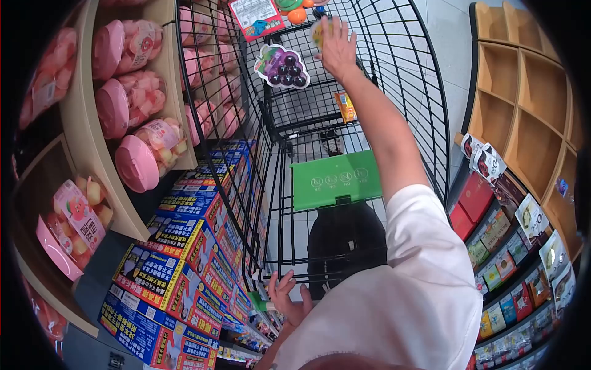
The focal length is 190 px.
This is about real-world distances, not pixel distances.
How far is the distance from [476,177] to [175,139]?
1.599 metres

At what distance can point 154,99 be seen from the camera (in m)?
0.333

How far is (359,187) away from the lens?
47.1cm

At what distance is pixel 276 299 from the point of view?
14.79 inches

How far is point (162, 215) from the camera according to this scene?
48.7 cm

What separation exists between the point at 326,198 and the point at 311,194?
4.2cm

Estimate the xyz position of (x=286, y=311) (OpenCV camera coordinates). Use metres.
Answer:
(-0.026, 0.265, 0.358)

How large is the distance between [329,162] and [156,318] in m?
0.593

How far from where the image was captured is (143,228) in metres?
0.302

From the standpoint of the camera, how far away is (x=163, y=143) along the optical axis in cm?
35.1

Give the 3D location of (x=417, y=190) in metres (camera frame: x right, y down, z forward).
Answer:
(0.151, -0.002, 0.208)

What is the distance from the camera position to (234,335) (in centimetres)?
103.1

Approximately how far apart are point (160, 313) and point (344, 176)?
0.559 meters

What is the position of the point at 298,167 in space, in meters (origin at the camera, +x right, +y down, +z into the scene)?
(-0.001, -0.071, 0.562)

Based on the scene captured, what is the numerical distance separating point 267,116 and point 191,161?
12.06 inches

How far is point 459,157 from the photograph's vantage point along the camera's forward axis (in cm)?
99.0

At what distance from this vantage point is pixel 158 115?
1.268 feet

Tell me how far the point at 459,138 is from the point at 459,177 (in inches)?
12.64
